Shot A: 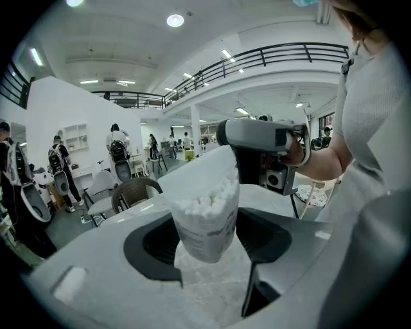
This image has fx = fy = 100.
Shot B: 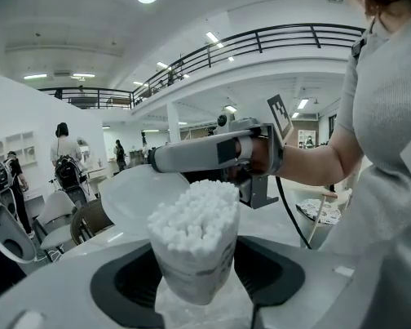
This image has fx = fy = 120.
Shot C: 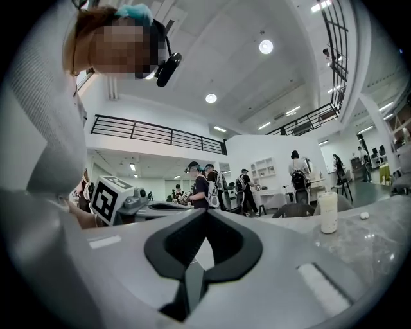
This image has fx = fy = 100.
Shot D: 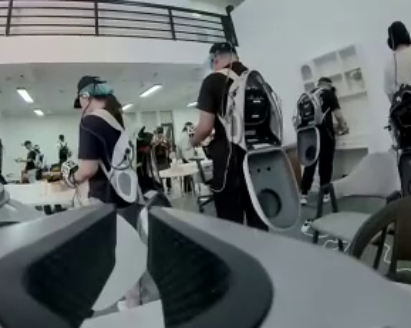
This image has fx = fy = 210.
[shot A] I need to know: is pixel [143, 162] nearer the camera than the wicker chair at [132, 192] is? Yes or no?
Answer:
no
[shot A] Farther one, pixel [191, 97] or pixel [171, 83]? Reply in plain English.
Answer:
My answer is pixel [171, 83].
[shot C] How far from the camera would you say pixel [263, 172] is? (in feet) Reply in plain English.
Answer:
Roughly 11.3 feet.
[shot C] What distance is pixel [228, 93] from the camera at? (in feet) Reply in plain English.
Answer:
Estimated at 15.4 feet.
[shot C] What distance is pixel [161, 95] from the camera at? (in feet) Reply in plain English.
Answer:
13.0 feet or so.
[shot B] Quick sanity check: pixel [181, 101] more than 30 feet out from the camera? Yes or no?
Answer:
no
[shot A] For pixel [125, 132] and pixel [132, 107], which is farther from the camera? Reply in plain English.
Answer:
Pixel [132, 107] is further away.
